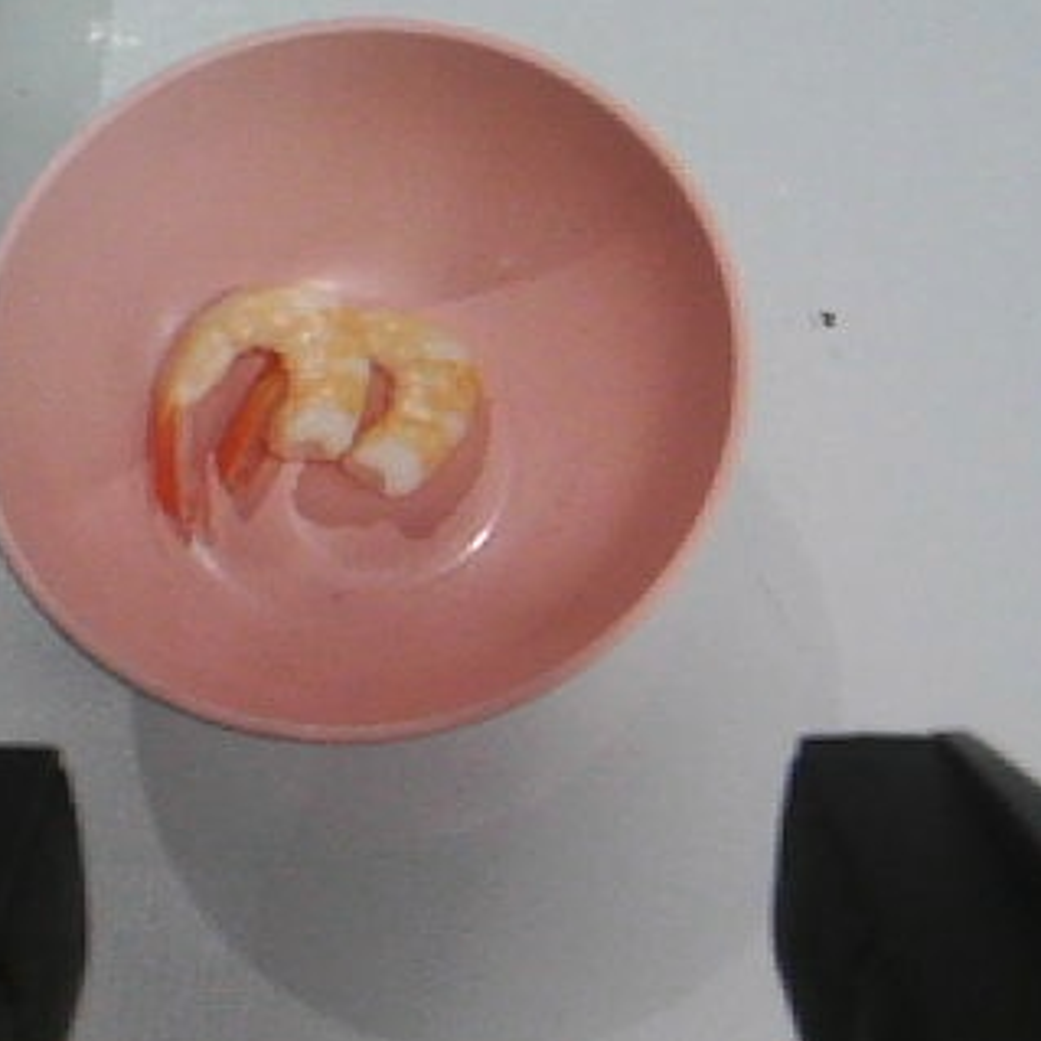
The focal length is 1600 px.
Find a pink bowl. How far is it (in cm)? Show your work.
Position in the image: (422, 168)
Edges: (40, 181), (668, 580)
Span in pixels = sqrt((668 - 40)^2 + (580 - 181)^2) = 744 px
True span: about 13.3 cm
Distance = focal length * true span / span in pixels = 1600 * 13.3 / 744 = 28.6 cm
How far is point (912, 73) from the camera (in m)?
0.36
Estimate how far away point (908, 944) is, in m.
0.09
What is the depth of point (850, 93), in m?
0.36
